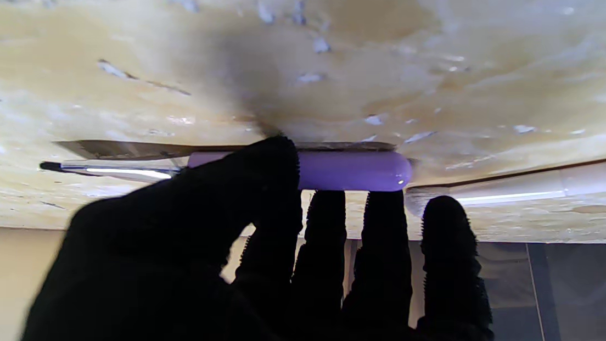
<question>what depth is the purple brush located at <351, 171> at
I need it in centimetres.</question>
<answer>I'd estimate 10.9 cm.</answer>
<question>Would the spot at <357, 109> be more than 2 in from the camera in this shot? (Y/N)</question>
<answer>Y</answer>
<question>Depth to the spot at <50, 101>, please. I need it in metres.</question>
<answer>0.086 m.</answer>
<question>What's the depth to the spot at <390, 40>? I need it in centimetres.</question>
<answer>Roughly 6.1 cm.</answer>
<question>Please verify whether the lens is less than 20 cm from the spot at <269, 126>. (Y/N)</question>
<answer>Y</answer>
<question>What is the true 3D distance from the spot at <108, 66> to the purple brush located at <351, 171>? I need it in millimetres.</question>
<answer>I'd say 79 mm.</answer>
